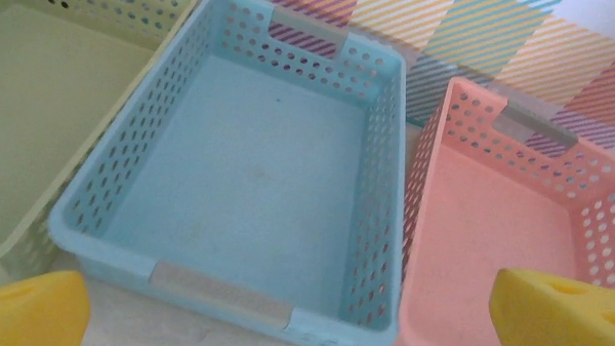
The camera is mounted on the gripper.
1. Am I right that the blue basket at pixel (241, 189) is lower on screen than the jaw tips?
No.
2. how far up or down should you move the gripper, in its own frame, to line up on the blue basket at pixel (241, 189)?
Go 12.5 centimetres down.
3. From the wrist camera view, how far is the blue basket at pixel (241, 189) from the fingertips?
Distance is 26.8 centimetres.
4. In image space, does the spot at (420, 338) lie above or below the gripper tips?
In the picture, the spot at (420, 338) is below the gripper tips.
